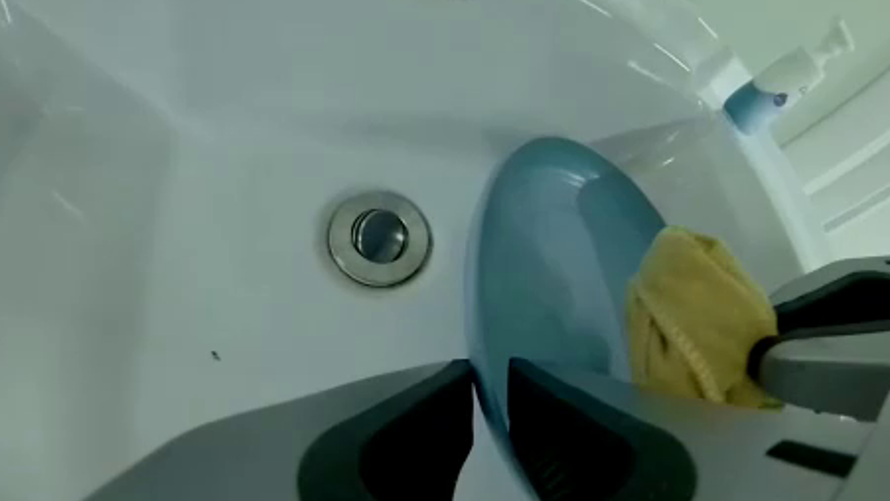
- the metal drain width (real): 6.2 cm
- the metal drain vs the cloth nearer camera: the cloth
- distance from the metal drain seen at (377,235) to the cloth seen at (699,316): 17.4 cm
